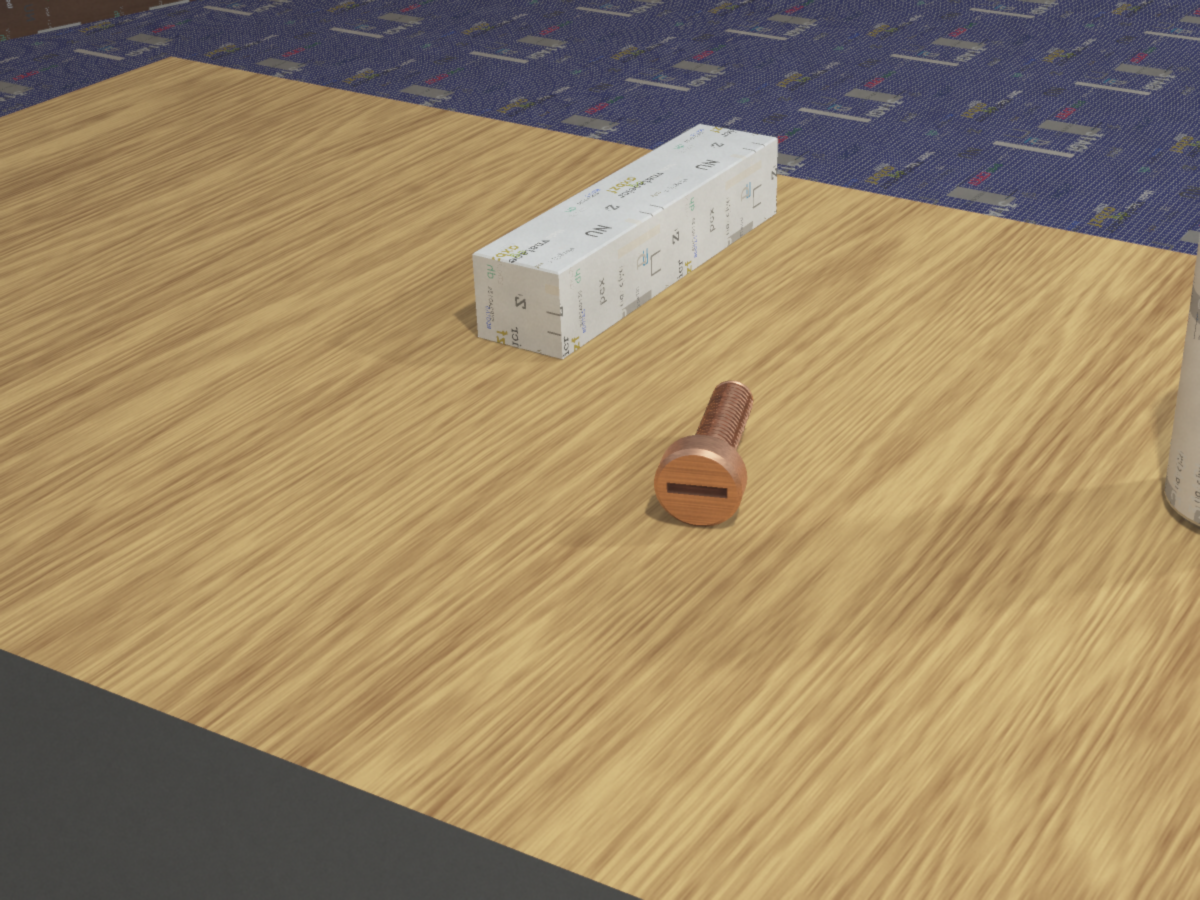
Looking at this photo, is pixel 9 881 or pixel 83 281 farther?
pixel 83 281

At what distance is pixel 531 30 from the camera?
360.2cm

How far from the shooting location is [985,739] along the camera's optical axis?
506 mm

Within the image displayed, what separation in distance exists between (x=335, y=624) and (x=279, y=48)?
3.149 m

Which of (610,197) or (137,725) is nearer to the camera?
(137,725)

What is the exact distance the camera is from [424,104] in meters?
3.209

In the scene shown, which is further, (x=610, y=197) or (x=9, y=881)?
(x=610, y=197)

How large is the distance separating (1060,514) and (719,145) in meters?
0.293

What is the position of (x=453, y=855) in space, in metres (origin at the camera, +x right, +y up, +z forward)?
(-0.037, -0.103, 0.454)

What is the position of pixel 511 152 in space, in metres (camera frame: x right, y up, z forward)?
(-0.047, 0.157, 0.948)

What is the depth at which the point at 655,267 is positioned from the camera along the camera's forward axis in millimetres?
773

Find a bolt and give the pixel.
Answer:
(708,462)

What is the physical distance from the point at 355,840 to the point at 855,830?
131mm

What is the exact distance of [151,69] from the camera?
1.102 metres

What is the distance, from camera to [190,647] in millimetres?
559

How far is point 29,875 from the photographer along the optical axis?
0.452 meters

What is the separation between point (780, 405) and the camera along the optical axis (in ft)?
2.255

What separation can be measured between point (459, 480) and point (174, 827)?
0.680ft
